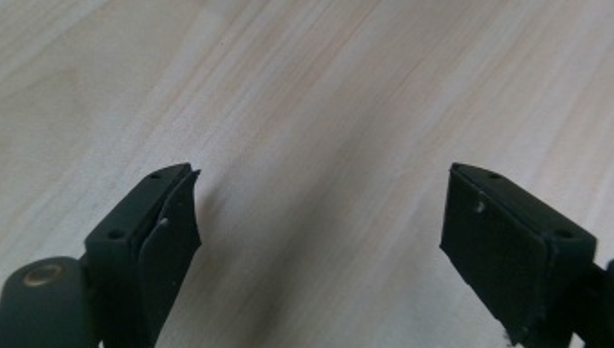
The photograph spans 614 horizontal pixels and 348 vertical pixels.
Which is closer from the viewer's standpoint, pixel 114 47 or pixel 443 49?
pixel 114 47

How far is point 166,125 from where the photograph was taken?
0.126 m

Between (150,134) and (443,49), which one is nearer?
(150,134)

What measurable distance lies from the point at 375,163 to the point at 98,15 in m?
0.107

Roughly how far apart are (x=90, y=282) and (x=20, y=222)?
0.229 ft

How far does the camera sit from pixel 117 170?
0.395ft

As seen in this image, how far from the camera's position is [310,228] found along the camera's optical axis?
130 millimetres

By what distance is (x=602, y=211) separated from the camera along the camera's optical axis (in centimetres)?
15.0

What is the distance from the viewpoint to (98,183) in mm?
119

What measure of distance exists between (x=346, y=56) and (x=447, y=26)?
0.043 metres

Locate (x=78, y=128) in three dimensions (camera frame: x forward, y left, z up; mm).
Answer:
(120, 73, 14)

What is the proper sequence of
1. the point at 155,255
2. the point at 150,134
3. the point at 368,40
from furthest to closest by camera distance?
the point at 368,40, the point at 150,134, the point at 155,255

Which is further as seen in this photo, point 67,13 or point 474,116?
point 474,116

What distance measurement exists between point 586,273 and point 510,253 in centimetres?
1.2

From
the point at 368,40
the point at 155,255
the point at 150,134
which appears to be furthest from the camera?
the point at 368,40

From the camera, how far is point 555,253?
2.70 inches

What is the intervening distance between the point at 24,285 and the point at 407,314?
4.33 inches

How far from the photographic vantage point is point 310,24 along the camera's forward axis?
141mm

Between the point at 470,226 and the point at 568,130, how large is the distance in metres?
0.093

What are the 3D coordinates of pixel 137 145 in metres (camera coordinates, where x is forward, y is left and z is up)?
(0.123, 0.055, 0.009)

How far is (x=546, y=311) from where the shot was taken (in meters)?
0.072

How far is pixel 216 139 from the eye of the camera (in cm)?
12.8

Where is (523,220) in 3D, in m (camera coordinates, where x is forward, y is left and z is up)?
(0.075, -0.040, -0.009)
